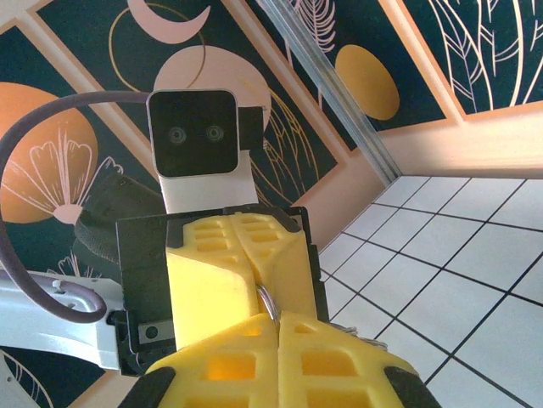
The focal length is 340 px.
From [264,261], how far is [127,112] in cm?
68.1

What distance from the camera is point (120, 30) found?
65.9 cm

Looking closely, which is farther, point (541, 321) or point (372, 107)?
point (372, 107)

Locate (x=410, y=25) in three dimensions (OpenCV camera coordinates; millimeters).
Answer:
(217, -284, 519)

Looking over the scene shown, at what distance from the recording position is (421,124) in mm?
655

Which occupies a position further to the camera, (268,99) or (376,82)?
(268,99)

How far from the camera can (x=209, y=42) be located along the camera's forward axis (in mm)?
709

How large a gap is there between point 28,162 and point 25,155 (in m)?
0.015

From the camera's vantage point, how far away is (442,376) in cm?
35.8

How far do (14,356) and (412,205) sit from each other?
33.27 inches

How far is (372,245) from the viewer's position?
2.123 feet

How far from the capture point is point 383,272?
1.833 feet

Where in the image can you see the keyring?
[268, 300]

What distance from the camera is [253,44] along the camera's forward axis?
0.734m

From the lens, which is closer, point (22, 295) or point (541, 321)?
point (22, 295)

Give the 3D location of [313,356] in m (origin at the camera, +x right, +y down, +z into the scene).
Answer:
(0.009, 0.031, 0.070)

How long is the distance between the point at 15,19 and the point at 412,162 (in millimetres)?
838

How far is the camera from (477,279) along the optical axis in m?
0.427
